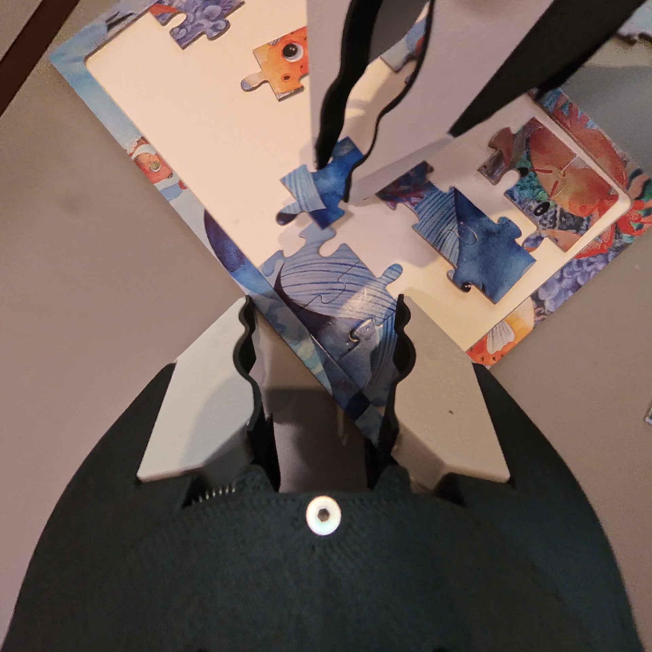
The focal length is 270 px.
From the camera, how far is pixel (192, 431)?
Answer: Close to 6.8 cm.
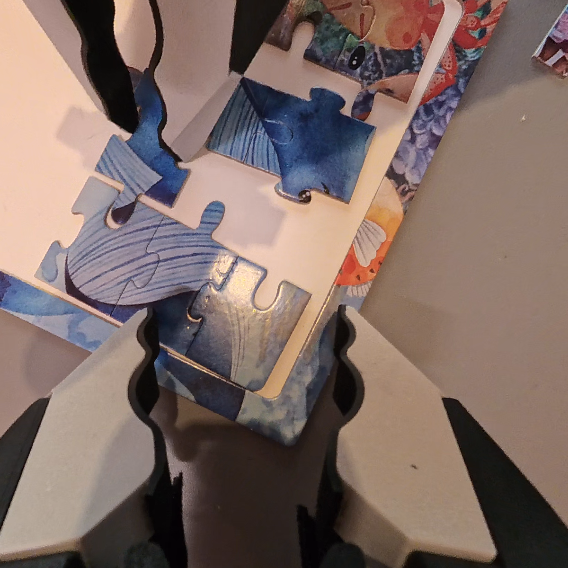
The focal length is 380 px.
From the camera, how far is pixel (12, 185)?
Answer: Close to 15.3 cm.
